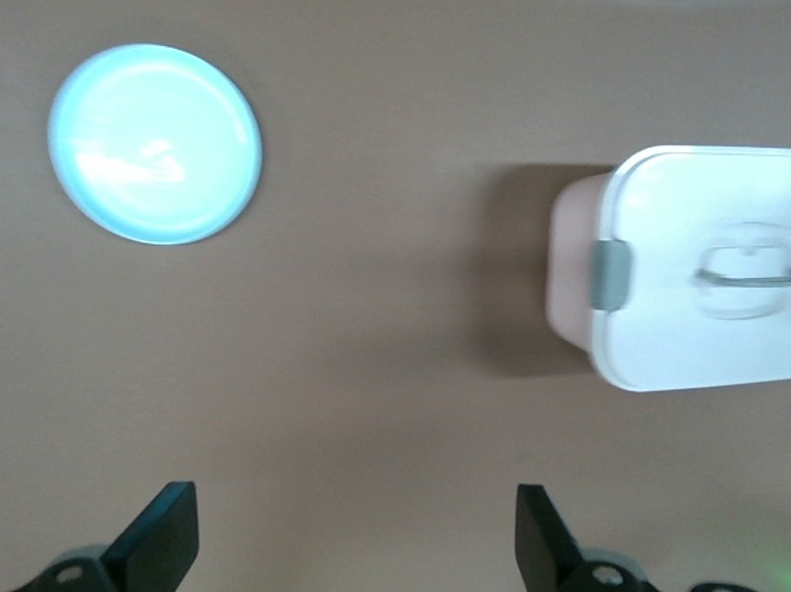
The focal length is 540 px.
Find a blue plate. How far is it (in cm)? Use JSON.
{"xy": [154, 140], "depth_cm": 52.8}
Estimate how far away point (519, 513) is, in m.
0.154
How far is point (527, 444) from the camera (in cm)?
69.6
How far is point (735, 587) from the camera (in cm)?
9.9
